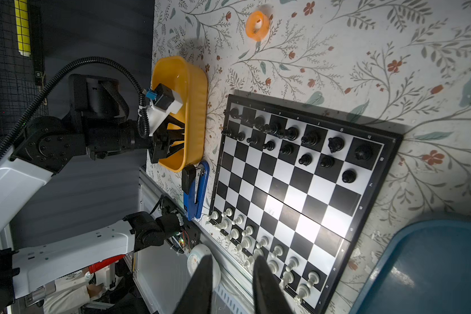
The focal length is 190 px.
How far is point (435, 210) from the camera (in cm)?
21.1
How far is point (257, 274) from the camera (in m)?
0.079
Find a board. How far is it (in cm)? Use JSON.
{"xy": [298, 206], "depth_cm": 30.4}
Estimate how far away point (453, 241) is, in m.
0.202
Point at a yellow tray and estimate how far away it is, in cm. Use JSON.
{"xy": [193, 89], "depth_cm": 40.5}
